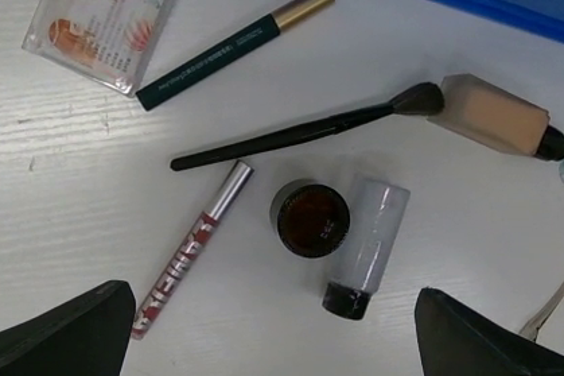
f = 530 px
The brown round pot has a width of 5.1 cm.
The distance of the beige black-tipped tube near (x=500, y=120) from the dark pencil near (x=232, y=47) is about 17.3 cm.
The image puts the red-patterned stick at a depth of 32.9 cm.
The grey cylinder near (x=364, y=245) lies at a distance from the black brush near (x=306, y=131) of about 8.0 cm.
The dark pencil sits 30.8 cm from the camera.
